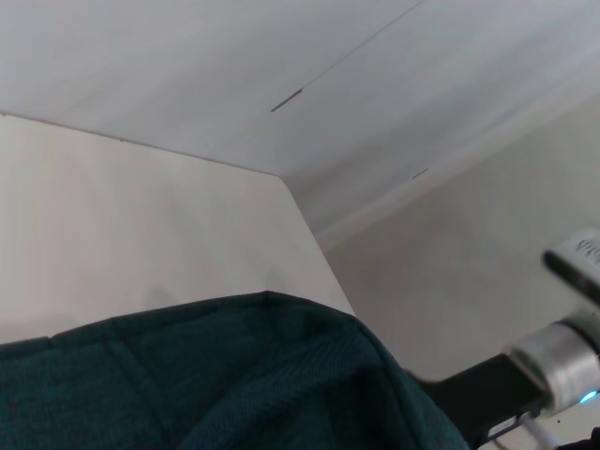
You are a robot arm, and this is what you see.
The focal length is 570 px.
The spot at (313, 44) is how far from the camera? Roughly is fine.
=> ~21 inches
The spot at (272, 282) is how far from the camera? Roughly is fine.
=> ~26 inches
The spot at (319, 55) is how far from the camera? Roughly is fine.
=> ~23 inches
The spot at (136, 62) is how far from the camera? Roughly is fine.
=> ~17 inches
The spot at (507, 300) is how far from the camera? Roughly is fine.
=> ~58 inches
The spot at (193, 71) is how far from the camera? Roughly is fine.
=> ~19 inches
